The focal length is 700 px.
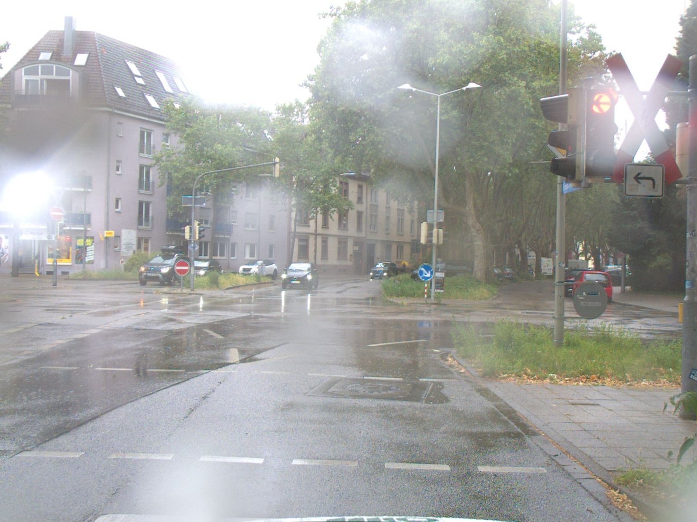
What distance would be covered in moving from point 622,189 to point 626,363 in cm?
338

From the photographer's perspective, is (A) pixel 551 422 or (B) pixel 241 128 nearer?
(A) pixel 551 422

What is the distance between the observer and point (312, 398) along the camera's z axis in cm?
765

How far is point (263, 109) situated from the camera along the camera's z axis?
58680 millimetres

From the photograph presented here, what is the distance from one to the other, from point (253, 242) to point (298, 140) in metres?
10.3

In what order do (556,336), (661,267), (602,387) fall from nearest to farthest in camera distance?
(602,387) < (556,336) < (661,267)

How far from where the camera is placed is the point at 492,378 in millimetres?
9220

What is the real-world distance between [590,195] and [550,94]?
1.08m

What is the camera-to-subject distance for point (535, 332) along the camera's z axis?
11.6 metres

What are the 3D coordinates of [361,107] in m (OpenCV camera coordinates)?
(0.63, -7.12, 34.14)

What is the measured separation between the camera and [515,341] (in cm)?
1102

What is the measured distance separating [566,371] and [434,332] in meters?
18.2

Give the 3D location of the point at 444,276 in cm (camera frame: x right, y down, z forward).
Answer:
(438, 67, 3224)

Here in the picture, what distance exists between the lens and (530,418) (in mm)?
7002

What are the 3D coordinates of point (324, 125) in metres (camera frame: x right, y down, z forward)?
(-1.19, -6.34, 34.44)

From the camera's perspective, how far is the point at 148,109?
185 ft

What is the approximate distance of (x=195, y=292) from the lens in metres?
29.7

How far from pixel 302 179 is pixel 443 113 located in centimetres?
3200

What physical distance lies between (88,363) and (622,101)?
24.8ft

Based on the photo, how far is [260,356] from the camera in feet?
34.5

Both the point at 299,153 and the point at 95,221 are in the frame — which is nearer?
the point at 95,221

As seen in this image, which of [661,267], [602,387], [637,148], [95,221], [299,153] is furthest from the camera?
[299,153]
